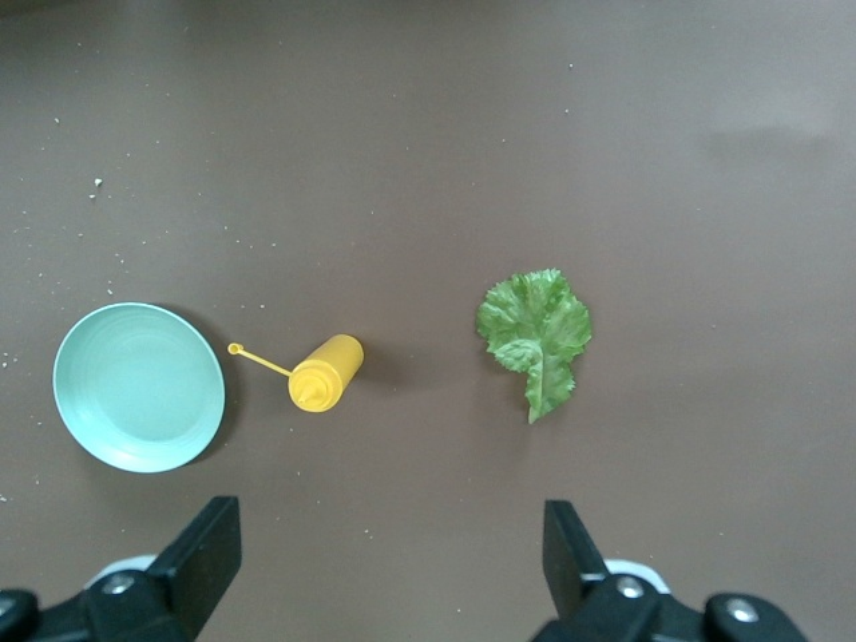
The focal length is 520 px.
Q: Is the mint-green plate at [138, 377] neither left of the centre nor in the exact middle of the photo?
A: no
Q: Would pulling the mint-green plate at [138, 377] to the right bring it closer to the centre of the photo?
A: yes
